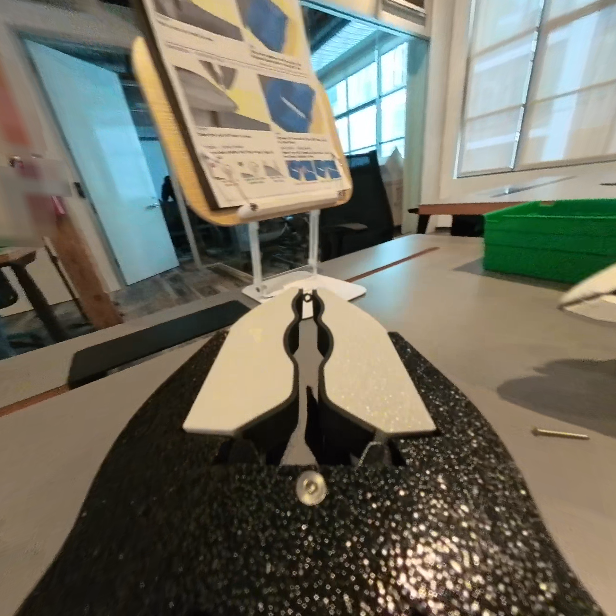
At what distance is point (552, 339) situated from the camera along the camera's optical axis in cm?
28.6

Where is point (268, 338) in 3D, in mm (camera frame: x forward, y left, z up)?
(92, 14, -11)

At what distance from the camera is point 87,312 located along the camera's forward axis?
6.585 ft

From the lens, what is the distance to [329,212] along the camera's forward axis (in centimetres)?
127.2

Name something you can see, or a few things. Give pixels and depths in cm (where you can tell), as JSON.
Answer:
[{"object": "black strip", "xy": [150, 343], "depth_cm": 38.3}, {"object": "instruction sheet", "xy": [253, 100], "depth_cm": 39.4}, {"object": "brass-coloured screw", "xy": [561, 433], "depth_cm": 18.5}, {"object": "grey table", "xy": [466, 350], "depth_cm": 28.7}, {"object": "small metal nut", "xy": [308, 297]}]

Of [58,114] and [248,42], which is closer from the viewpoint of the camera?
[248,42]

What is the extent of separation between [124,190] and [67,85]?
979 millimetres

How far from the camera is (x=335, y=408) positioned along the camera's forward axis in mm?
69

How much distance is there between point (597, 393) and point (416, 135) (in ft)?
15.01

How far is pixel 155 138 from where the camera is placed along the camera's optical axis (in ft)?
10.75

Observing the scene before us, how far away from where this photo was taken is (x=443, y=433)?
63mm

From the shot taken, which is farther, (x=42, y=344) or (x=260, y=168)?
(x=42, y=344)

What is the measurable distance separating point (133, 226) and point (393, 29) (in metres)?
3.85

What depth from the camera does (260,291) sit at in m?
0.48

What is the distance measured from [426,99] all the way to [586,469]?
15.250ft

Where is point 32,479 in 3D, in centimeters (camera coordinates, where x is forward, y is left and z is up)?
(20.1, 21.4, -13.4)

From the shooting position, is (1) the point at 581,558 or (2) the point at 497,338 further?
(2) the point at 497,338

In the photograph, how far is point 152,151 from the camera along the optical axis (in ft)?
11.05
